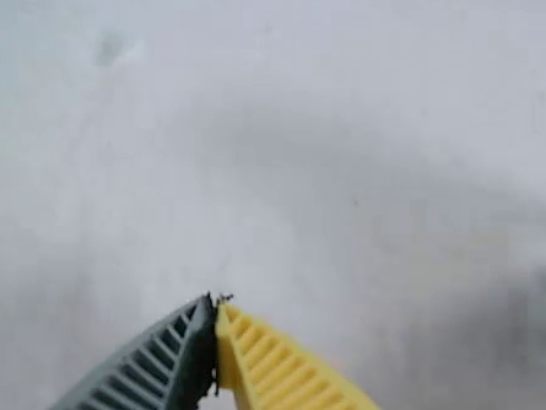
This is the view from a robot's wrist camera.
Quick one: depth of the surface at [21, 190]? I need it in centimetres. 21.7 centimetres.
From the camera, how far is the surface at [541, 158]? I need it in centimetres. 25.7 centimetres.
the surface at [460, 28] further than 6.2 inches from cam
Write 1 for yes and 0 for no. 1
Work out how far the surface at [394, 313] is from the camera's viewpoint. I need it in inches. 8.2 inches.
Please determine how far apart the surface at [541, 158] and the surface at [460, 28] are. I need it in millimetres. 87 millimetres.
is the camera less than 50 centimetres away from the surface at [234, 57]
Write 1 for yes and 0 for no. 1
